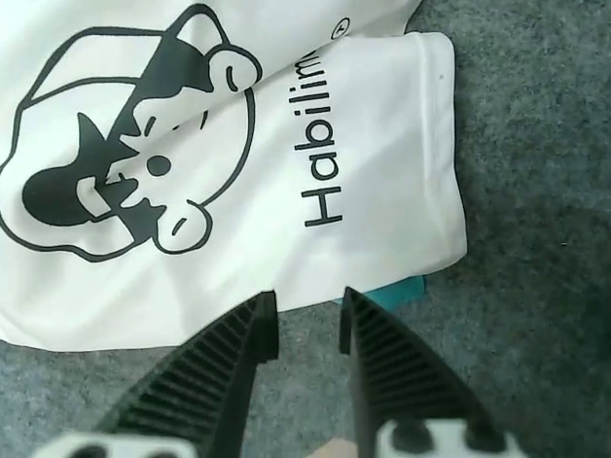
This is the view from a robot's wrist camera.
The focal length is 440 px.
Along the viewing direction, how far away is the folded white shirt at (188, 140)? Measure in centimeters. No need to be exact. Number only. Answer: 21
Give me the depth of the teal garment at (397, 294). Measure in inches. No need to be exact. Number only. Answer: 9
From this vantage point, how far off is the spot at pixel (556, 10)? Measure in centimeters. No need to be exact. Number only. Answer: 26
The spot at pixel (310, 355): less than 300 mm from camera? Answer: Yes
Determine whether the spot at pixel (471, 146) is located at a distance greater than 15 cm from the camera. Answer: Yes
